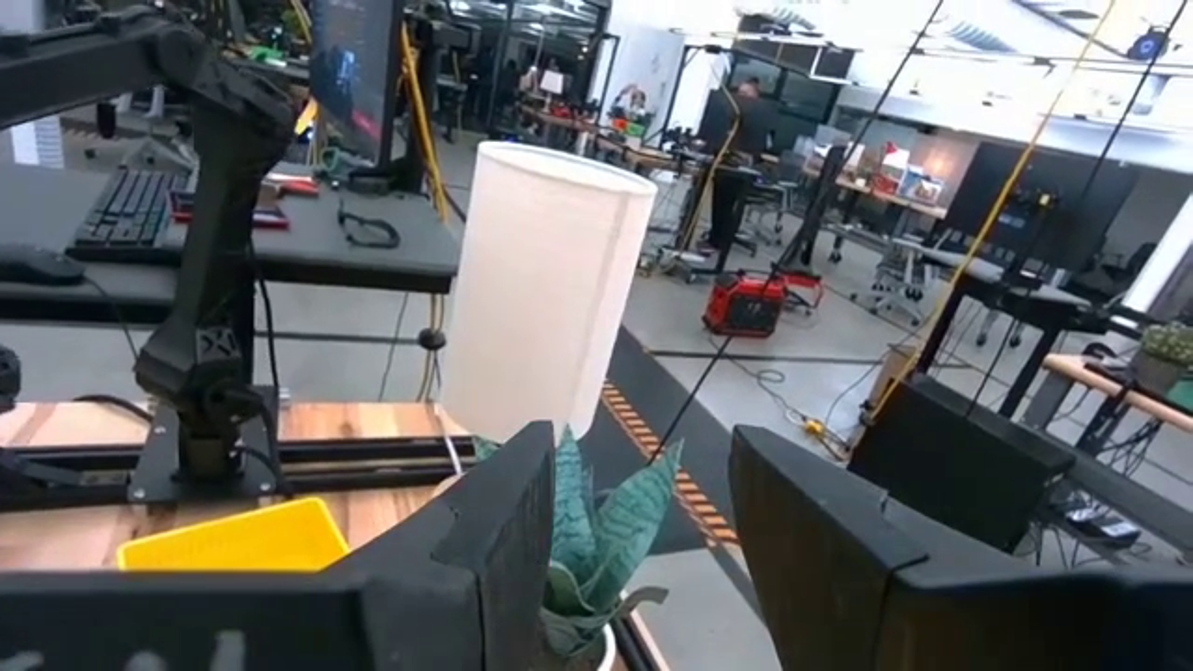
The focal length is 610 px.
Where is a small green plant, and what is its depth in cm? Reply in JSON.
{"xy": [603, 537], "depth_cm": 47.0}
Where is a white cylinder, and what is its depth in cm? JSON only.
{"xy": [562, 205], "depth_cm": 46.6}
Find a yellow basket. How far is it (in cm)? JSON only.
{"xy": [284, 537], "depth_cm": 55.4}
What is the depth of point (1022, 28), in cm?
443.7
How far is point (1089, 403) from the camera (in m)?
2.41
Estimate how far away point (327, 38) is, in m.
1.13
